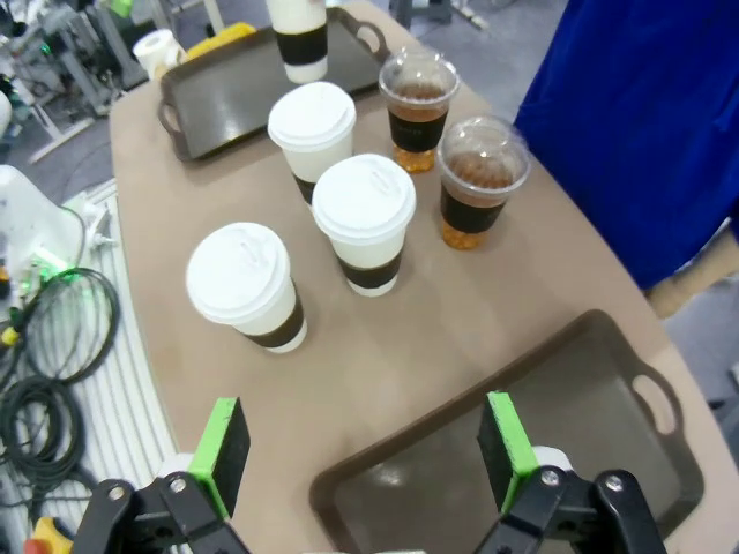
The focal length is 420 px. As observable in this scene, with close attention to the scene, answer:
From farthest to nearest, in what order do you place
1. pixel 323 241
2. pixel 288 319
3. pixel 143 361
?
pixel 143 361 > pixel 323 241 > pixel 288 319

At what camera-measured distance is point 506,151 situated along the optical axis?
0.351 meters

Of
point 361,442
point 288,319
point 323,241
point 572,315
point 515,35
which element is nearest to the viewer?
point 288,319

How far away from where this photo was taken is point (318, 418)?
1.428ft

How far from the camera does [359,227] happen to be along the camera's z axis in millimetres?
334

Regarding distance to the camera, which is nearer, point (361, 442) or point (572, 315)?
point (361, 442)

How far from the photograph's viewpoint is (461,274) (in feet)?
1.622

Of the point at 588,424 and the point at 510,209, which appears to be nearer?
the point at 588,424

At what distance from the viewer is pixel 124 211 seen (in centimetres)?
56.6

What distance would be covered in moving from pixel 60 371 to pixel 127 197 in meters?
0.346

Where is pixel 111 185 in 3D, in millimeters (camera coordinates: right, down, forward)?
(-573, -228, 782)

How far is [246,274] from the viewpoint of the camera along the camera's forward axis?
0.321m

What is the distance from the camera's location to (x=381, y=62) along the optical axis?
65.3 cm

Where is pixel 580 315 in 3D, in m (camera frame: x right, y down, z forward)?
(0.238, 0.031, 0.436)

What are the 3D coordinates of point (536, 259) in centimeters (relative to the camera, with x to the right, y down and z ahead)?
(20.8, -3.7, 49.8)

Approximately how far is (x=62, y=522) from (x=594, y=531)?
31.99 inches

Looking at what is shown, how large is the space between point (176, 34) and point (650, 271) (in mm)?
2986

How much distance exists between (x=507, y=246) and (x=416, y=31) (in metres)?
2.109

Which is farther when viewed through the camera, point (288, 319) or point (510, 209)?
point (510, 209)

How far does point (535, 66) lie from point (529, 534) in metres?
2.380

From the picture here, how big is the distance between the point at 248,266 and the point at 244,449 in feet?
0.717

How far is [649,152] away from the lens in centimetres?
41.3

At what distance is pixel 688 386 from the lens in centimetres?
41.6
